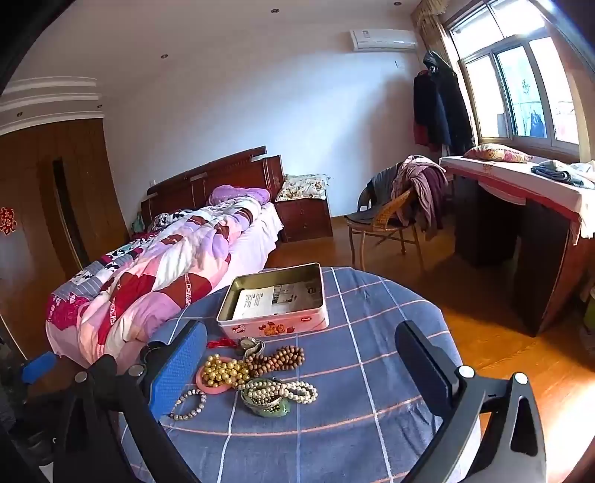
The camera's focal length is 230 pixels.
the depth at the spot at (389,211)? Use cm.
It's about 114.0 cm away.
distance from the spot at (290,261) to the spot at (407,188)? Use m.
I get 1.227 m.
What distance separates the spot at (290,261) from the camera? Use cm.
About 204.2 cm.
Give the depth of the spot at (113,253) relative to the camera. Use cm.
The camera is 160.2 cm from the spot at (113,253).
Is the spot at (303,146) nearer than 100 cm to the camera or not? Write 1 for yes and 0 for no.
0
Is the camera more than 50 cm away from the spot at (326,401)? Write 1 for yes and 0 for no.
0
